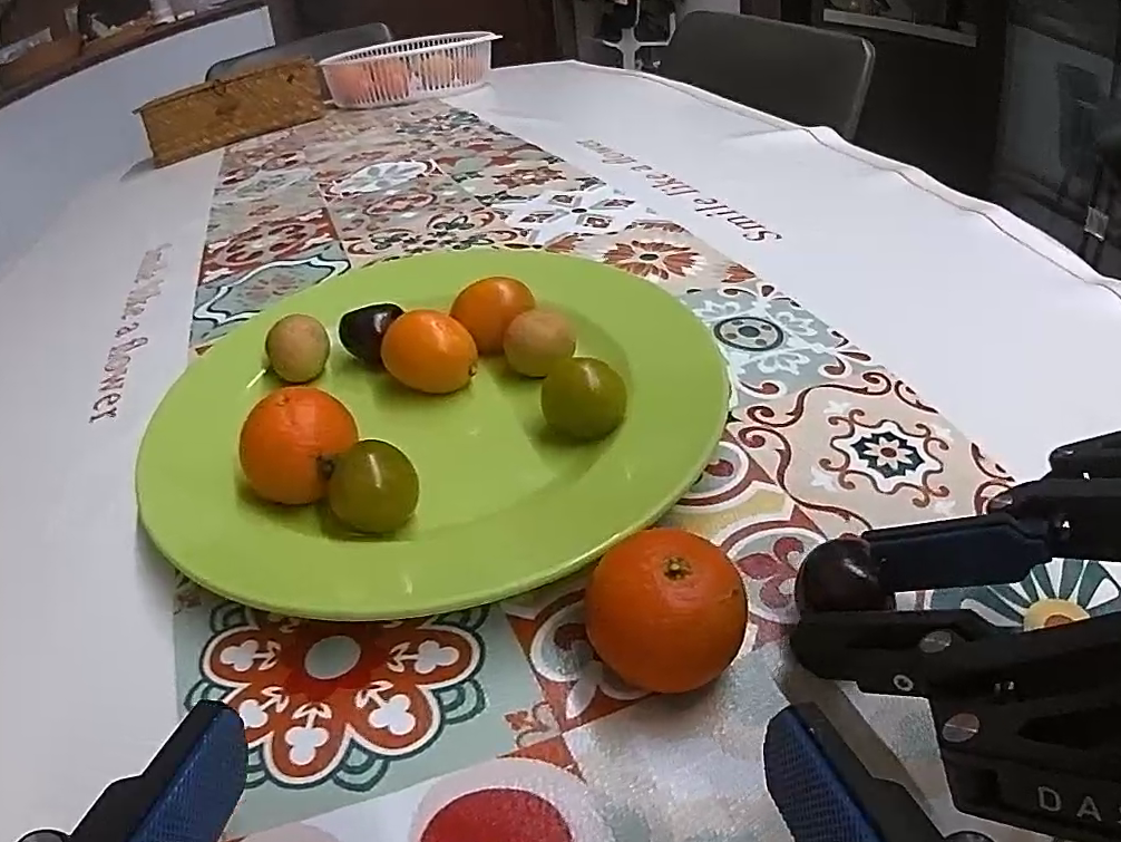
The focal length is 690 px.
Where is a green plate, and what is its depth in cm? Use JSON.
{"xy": [625, 454], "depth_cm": 21.0}
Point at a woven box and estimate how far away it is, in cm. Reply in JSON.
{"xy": [230, 113], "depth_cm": 76.2}
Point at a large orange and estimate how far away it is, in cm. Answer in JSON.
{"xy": [664, 608], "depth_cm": 14.9}
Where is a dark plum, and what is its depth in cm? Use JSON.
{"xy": [839, 572], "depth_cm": 15.8}
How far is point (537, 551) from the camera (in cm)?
17.9
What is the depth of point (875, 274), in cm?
32.2
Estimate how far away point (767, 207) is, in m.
0.396
